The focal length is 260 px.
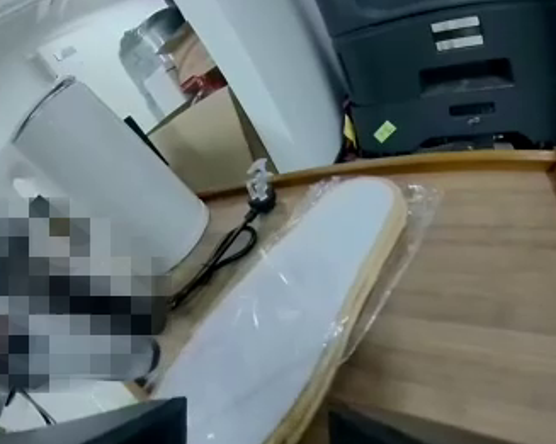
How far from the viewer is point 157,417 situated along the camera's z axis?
6.2 cm

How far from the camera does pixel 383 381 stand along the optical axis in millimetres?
122

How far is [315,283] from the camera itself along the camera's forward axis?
159 mm

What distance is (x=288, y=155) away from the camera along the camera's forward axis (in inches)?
28.18

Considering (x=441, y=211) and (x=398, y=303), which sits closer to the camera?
(x=398, y=303)

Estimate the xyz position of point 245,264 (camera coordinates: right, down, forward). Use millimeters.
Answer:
(-33, 43, 259)

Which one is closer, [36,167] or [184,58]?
[36,167]

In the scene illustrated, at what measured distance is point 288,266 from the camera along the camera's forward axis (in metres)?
0.182

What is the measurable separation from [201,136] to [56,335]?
2.441 feet

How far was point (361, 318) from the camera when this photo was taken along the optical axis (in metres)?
0.159

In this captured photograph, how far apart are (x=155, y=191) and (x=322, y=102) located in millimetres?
691

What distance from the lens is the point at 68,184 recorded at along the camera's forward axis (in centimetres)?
24.4

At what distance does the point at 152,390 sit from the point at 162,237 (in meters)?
0.193

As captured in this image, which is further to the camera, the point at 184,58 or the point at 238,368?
the point at 184,58

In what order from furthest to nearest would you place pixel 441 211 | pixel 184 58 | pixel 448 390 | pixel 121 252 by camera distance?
pixel 184 58 > pixel 121 252 > pixel 441 211 > pixel 448 390

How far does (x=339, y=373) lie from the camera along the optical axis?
0.453ft

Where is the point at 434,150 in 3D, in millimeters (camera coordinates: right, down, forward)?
(394, -194, 618)

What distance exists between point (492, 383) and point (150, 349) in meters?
0.184

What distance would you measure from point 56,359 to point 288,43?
2.743ft

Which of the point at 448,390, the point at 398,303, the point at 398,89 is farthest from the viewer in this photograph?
the point at 398,89

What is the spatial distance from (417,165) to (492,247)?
0.105m

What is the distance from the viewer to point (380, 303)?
16.0cm

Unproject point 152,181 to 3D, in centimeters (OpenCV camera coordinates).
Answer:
(-15.6, -5.6, 30.9)
